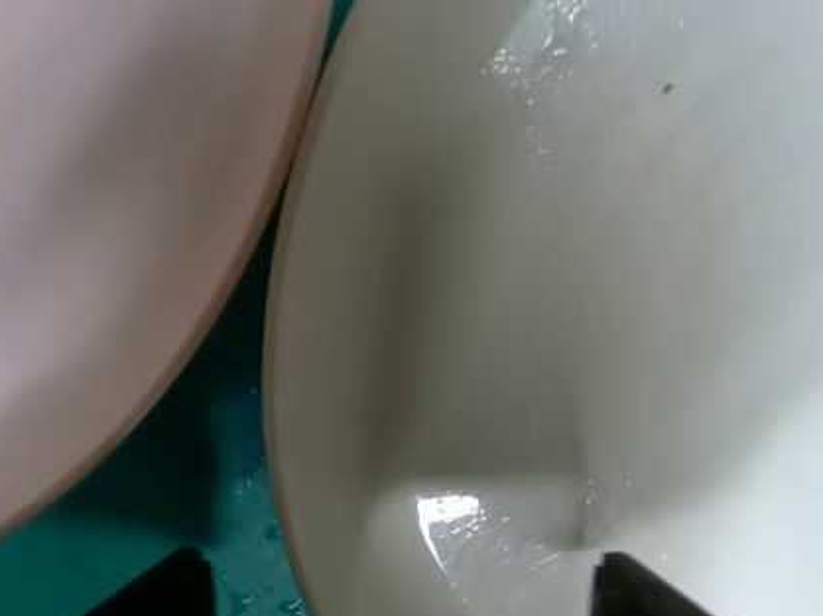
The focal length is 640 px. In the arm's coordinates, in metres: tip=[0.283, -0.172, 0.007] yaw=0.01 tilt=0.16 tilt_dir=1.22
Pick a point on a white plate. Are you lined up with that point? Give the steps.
White plate: at (650, 323)
Spot straight below the gripper: (397, 569)
Error right in the picture ≈ 0.038 m
Error up in the picture ≈ 0.038 m
Picture right, in the arm's axes = (cos(yaw), sin(yaw)) = (cos(0.01), sin(0.01)) = (1.000, 0.010)
Picture up, in the arm's axes = (-sin(yaw), cos(yaw)) = (-0.010, 1.000)
Move = error right × picture right + error up × picture up = 0.038 × (1.000, 0.010) + 0.038 × (-0.010, 1.000) = (0.038, 0.038) m
New position = tip + move = (0.283, -0.172) + (0.038, 0.038) = (0.321, -0.134) m
Length of the move = √(0.038² + 0.038²) = 0.054 m
Lined up (within 0.02 m)? 0.054 ≥ 0.02, so no
